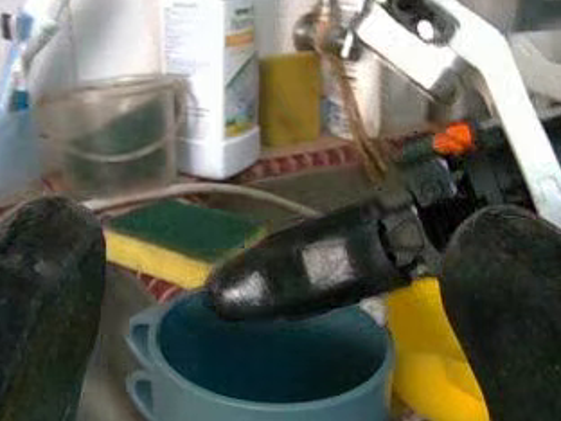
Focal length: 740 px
Input: I need to know which of pixel (387, 232) and pixel (205, 238) is farther from the camera. Tell me briefly.
Output: It's pixel (205, 238).
Input: I need to know: is pixel (195, 299) over 17 inches from the camera? True or false?
Output: False
Input: How far into the scene is pixel (148, 65), counting from the camera? Tell me briefly.
Output: It's about 27.0 inches away.
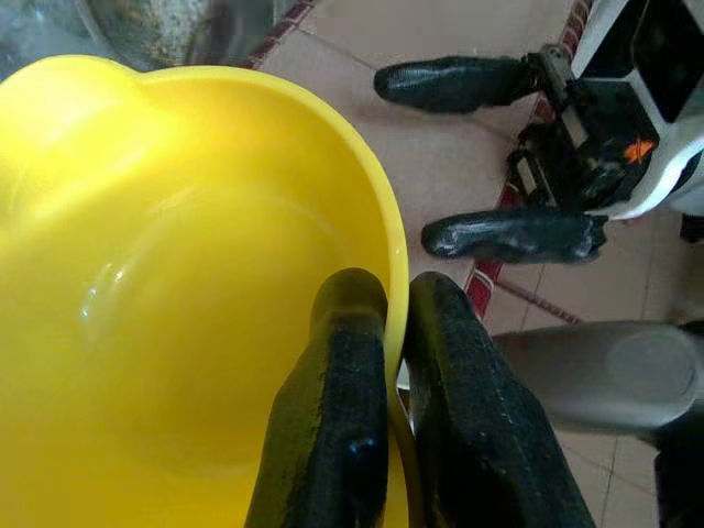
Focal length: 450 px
Input: I need to know which of pixel (481, 391) and pixel (664, 46) is farther from the camera. Tell me briefly.
Output: It's pixel (664, 46).
Input: I need to know: is pixel (569, 250) over 3.1 inches from the camera? True or false?
Output: True
Input: How far into the scene is pixel (85, 422), counting from the camera? Tell me briefly.
Output: It's about 4.9 inches away.
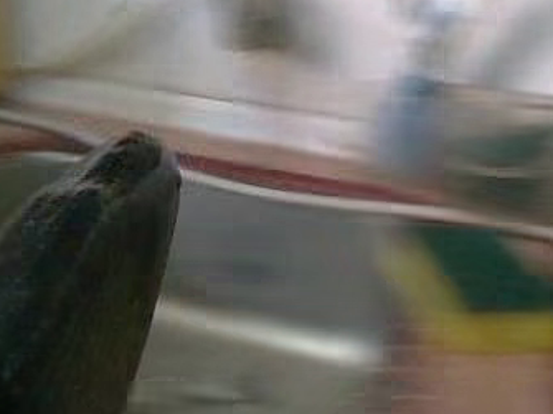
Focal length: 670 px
Input: I need to know which of pixel (276, 137) and pixel (124, 347) is farther from the camera. Tell me briefly.
Output: It's pixel (276, 137).
Input: I need to know: is pixel (226, 391) over 40 inches from the camera? True or false?
Output: False
Input: How far into the scene is pixel (330, 152), counting from the camera? Tell me briefly.
Output: It's about 21.8 inches away.
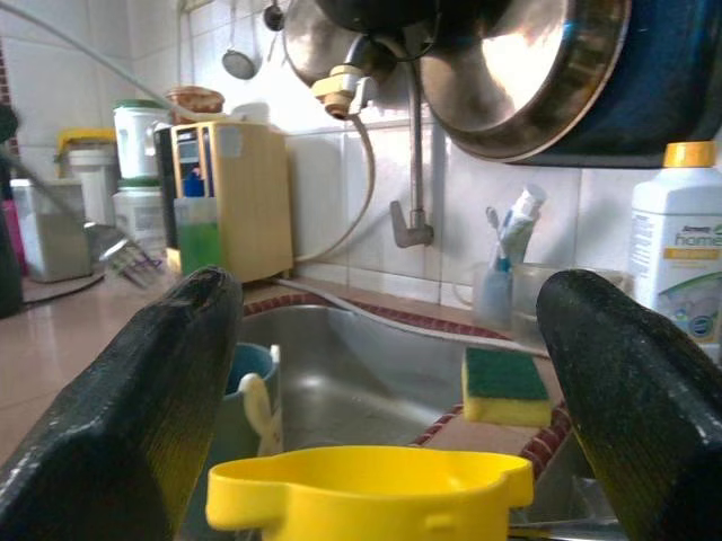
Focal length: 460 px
Input: I need to know which of pixel (613, 396) and pixel (223, 511) is farther from the camera. Tell me briefly.
Output: It's pixel (223, 511).
Input: I need to know: is pixel (465, 422) over 10 inches from the camera? True or false?
Output: True
Input: How far into the scene is pixel (432, 214), counting from the camera? Tell me briefly.
Output: It's about 27.4 inches away.
